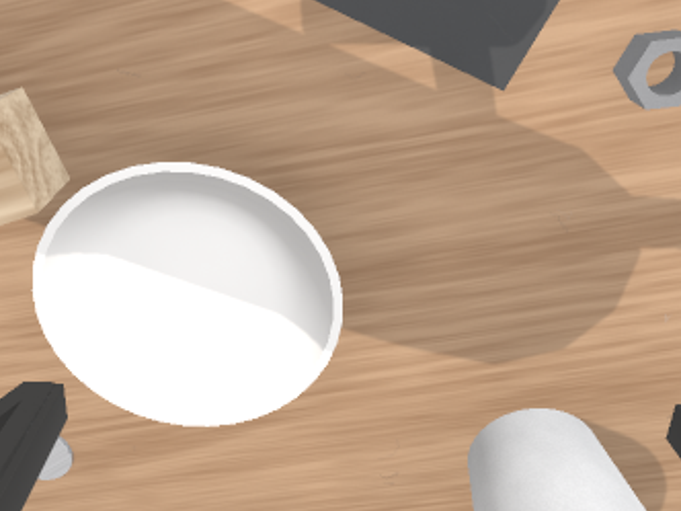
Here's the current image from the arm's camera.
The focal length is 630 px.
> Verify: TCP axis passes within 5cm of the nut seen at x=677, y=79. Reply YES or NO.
NO
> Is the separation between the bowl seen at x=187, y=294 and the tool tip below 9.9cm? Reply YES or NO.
NO
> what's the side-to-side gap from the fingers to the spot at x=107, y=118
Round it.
Left by 7cm
